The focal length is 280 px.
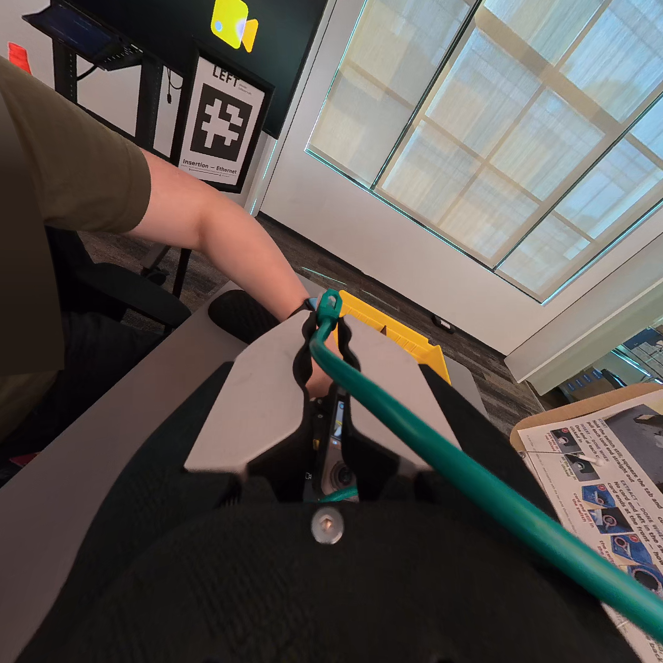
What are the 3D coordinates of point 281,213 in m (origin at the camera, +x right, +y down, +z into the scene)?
(-0.510, -1.206, 2.845)

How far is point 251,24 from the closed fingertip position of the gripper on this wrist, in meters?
1.518

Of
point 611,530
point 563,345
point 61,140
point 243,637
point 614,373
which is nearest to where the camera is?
point 243,637

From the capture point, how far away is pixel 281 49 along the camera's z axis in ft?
3.576

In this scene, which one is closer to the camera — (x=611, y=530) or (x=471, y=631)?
(x=471, y=631)

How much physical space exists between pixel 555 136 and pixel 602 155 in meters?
0.442

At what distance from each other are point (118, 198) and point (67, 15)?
1567 mm

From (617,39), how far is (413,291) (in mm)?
2300

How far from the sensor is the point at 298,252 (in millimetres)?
2715

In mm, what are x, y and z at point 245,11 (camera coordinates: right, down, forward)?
(-325, -1206, 1048)

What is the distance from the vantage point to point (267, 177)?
2.555 meters

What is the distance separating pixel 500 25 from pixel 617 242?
6.915 feet

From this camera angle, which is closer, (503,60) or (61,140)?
(61,140)

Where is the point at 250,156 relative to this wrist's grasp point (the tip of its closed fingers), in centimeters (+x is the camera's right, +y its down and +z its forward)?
(-25.0, -53.3, 71.5)

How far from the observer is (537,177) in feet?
8.203

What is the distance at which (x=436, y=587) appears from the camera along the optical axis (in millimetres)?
43

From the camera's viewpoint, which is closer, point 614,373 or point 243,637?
point 243,637

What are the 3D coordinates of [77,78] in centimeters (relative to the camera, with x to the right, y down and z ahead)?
(-124.4, -123.9, 136.1)

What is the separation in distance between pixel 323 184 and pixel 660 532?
9.501ft

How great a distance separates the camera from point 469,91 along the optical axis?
88.42 inches

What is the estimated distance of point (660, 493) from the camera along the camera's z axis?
1.076ft

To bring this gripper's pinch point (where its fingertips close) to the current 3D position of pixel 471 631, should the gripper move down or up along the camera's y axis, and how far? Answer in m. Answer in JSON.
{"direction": "down", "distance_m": 0.049}

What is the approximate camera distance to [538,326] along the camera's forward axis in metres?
3.197

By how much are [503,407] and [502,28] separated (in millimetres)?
2975

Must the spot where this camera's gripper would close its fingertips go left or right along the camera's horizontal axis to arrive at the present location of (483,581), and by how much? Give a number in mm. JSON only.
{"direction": "right", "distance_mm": 25}

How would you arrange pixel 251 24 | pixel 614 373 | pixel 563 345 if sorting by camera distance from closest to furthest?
pixel 251 24, pixel 563 345, pixel 614 373

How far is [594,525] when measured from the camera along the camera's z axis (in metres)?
0.343
